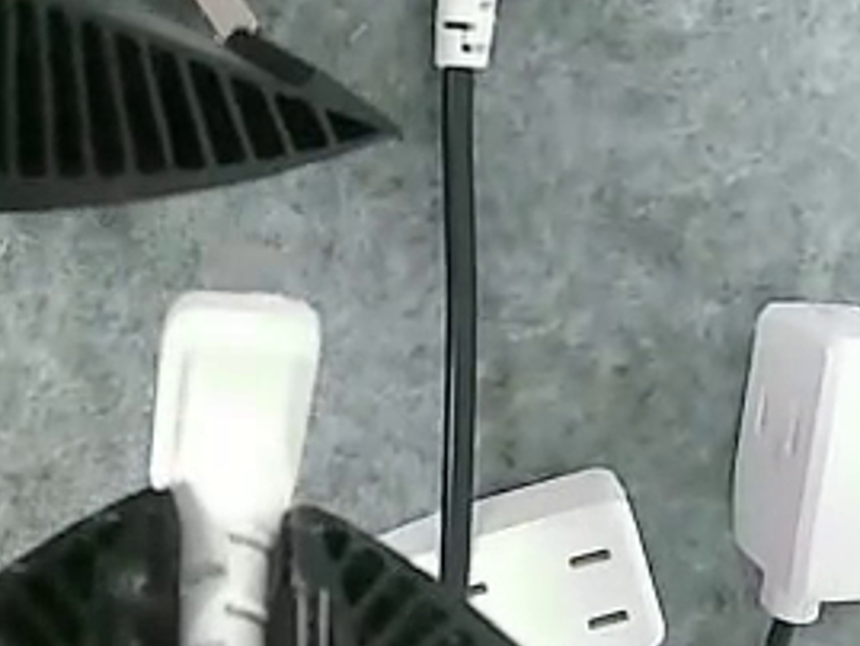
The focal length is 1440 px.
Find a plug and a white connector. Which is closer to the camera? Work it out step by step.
Plug: at (836, 410), depth ≈ 24.5 cm
White connector: at (238, 362), depth ≈ 13.5 cm
Compare the depths: 13.5 < 24.5
Closer to the camera: white connector
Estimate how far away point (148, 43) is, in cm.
12.0
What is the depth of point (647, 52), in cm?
25.6
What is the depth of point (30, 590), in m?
0.11
